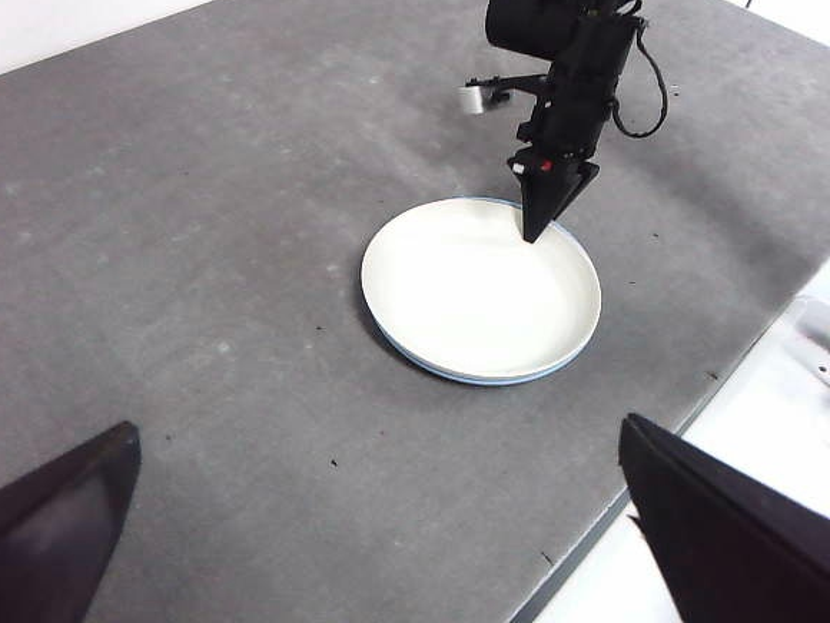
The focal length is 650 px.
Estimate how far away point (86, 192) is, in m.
0.640
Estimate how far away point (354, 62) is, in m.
0.811
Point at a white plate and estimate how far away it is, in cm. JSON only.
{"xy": [484, 307], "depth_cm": 56.1}
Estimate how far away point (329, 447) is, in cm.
48.0
